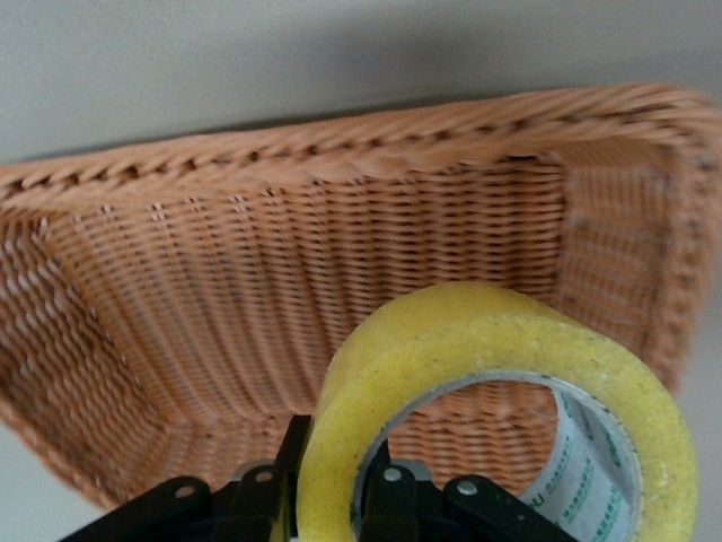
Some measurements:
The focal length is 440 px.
How much distance separates the camera from the surface at x=345, y=514? Round it. 12 centimeters.
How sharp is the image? Somewhat blurry, especially toward the right edge
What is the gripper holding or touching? A roll of yellow tape
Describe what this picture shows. A black gripper holds a roll of yellow tape over an empty woven wicker basket on a plain grey surface.
